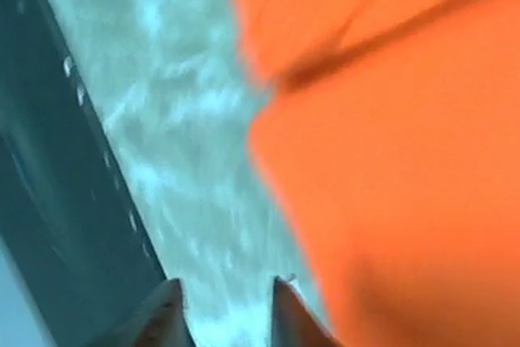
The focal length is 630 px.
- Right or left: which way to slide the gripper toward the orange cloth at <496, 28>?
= right
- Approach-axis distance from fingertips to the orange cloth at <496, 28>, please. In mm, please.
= 35
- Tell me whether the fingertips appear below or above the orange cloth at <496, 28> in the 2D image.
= below
